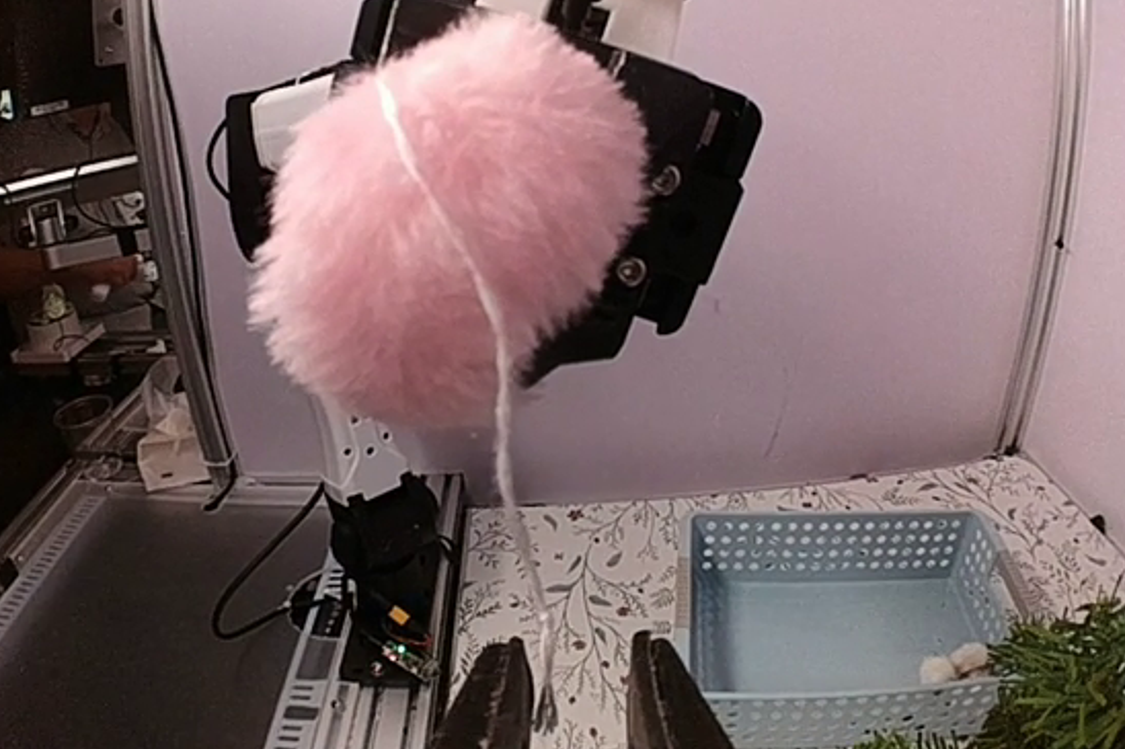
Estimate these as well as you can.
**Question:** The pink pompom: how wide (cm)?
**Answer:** 5.4 centimetres

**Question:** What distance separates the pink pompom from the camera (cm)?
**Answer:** 7.7 centimetres

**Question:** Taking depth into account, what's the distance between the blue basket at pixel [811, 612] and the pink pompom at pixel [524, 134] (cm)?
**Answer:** 61.6 centimetres

